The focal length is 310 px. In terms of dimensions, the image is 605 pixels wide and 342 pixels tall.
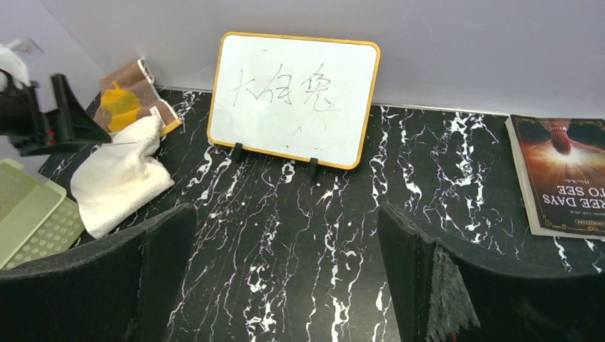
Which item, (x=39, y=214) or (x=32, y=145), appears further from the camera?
(x=39, y=214)

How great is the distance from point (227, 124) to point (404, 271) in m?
0.523

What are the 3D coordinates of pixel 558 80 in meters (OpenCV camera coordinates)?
(0.404, -0.148, 0.484)

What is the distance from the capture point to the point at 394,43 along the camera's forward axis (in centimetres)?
51.2

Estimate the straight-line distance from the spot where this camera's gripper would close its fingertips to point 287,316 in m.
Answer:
0.342

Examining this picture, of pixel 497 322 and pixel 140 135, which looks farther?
pixel 140 135

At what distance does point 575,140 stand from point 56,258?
65.3 cm

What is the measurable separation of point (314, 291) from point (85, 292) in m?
0.410

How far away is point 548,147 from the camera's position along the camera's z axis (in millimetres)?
490

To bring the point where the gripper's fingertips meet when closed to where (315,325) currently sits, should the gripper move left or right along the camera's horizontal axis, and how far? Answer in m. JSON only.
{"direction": "right", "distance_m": 0.026}

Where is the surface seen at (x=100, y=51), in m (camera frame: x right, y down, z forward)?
(-0.493, -0.298, 0.744)

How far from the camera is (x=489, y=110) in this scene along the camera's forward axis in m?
0.558

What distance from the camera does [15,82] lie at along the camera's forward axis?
395 millimetres

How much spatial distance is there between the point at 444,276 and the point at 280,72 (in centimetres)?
51.7

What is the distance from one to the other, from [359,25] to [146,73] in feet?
1.657

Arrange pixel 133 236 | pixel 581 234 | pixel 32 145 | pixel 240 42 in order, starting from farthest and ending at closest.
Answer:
pixel 240 42 → pixel 32 145 → pixel 581 234 → pixel 133 236

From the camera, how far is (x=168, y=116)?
67.6 cm

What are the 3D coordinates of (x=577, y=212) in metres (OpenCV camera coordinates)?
(0.389, 0.055, 0.433)

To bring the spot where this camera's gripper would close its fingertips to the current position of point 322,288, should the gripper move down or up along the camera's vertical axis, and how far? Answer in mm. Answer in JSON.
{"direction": "down", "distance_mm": 149}

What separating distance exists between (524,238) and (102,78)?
923 millimetres

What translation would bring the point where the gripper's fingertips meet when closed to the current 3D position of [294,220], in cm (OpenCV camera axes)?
(-0.6, 6.0, 36.4)

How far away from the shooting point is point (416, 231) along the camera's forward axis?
0.335 feet

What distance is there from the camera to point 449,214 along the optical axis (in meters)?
0.476

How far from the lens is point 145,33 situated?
0.659 metres

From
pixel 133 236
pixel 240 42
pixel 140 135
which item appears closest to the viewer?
pixel 133 236

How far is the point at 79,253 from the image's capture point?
0.280ft

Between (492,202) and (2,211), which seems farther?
(2,211)
